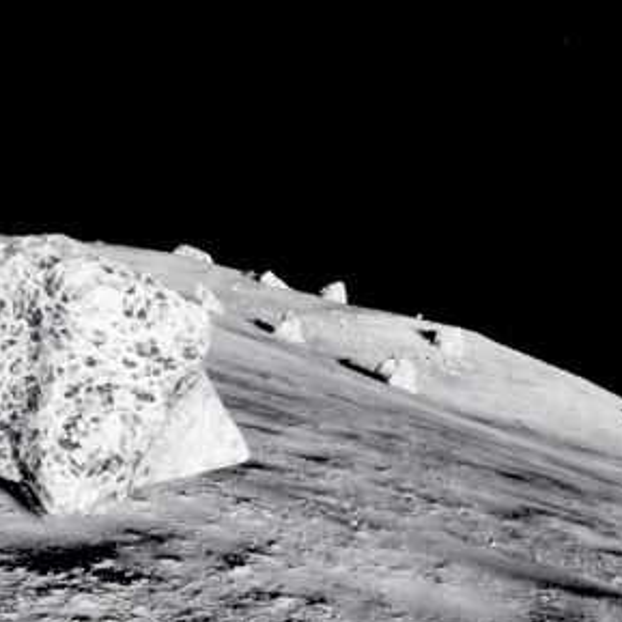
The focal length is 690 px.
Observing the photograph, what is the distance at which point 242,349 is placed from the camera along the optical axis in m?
24.0

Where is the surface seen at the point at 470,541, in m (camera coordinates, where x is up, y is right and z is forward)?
(-1.86, 1.29, 5.47)

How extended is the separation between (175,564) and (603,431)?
64.9 m

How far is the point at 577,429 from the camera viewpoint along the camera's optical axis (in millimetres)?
57812

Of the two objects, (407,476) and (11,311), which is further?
(407,476)

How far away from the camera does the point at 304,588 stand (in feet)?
11.9

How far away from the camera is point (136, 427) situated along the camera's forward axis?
3.39 metres

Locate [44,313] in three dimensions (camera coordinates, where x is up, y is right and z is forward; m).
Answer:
(-0.02, -1.25, 3.32)

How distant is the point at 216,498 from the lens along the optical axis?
4764mm

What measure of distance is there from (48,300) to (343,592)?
214cm

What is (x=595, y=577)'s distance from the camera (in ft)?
17.6

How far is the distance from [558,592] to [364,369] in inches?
1843

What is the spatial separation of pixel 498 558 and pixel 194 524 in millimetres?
2380

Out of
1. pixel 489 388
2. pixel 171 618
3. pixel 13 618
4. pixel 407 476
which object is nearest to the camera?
pixel 13 618

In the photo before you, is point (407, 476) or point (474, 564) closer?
point (474, 564)

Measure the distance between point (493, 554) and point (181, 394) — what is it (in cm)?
291

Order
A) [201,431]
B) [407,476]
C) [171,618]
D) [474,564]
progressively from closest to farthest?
[171,618], [201,431], [474,564], [407,476]

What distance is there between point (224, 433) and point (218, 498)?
68 centimetres

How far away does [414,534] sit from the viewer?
203 inches

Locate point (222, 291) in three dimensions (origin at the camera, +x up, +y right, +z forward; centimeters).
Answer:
(211, -1001, 8040)

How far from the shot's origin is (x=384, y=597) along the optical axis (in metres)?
3.76

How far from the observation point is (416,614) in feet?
11.9

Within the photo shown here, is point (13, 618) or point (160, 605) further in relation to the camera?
point (160, 605)
